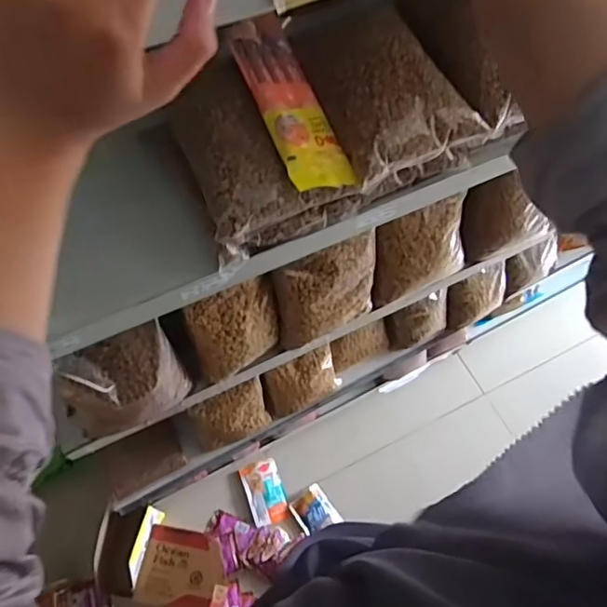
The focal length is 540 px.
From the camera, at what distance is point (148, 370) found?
0.668 meters

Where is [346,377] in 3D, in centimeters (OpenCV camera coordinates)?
(9.0, 15.4, 113.3)

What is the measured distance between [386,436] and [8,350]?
1403 millimetres

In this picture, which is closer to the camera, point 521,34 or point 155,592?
point 521,34

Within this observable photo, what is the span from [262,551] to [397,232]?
34.42 inches

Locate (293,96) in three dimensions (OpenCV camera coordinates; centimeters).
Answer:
(-1.0, -20.4, 53.4)

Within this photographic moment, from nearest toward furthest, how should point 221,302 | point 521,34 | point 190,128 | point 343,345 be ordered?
point 521,34, point 190,128, point 221,302, point 343,345

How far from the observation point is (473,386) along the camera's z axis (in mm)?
1515

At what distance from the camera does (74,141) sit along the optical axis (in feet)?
0.821

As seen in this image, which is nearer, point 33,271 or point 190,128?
point 33,271

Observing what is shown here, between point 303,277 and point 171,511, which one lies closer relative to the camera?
point 303,277

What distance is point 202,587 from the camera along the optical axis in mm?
1153

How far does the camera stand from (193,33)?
9.51 inches

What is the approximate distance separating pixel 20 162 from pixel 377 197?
0.401 m

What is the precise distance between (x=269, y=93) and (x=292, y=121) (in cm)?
3.6

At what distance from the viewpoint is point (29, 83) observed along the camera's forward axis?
0.222 meters

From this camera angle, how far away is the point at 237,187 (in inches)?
19.88

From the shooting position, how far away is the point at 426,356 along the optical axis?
1396 millimetres

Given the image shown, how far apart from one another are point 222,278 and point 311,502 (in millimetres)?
949

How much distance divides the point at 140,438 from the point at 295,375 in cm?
33.8

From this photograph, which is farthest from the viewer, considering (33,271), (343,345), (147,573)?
(147,573)

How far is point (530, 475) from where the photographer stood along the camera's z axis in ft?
1.242

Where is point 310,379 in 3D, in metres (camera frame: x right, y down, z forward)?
(0.013, 0.142, 1.017)
